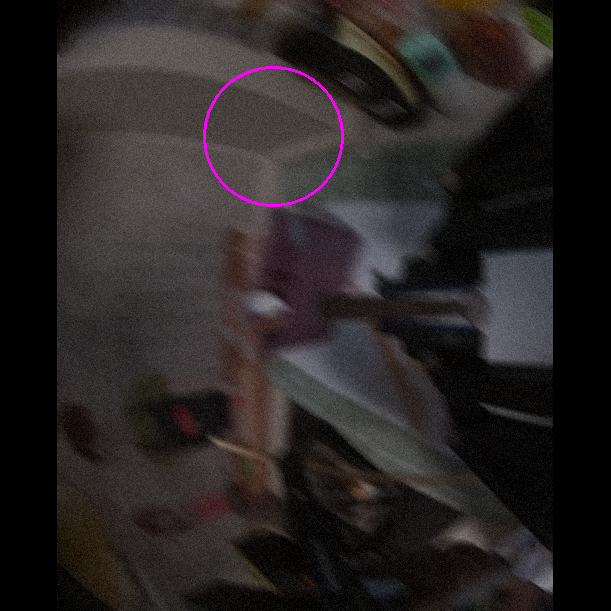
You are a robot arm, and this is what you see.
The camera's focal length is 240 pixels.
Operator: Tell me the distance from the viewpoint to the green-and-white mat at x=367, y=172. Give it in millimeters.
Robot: about 301 mm
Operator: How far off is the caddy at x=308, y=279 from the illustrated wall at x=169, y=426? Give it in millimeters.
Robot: about 422 mm
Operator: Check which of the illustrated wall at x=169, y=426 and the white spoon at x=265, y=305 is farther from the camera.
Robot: the illustrated wall
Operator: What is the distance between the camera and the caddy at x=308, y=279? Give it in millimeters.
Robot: about 301 mm
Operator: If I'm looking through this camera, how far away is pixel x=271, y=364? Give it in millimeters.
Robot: about 511 mm
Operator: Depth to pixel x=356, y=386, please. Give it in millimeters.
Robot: about 353 mm
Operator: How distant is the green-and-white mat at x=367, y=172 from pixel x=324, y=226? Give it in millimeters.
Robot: about 115 mm
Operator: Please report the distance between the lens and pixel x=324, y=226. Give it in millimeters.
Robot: about 286 mm
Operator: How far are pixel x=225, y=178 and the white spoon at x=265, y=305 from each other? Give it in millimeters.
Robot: about 241 mm
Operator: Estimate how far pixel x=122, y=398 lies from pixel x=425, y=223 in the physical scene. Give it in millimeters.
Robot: about 563 mm
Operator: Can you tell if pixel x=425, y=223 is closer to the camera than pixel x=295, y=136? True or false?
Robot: true
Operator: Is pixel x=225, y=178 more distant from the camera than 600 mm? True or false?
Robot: false
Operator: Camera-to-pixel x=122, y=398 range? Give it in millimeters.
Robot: about 334 mm
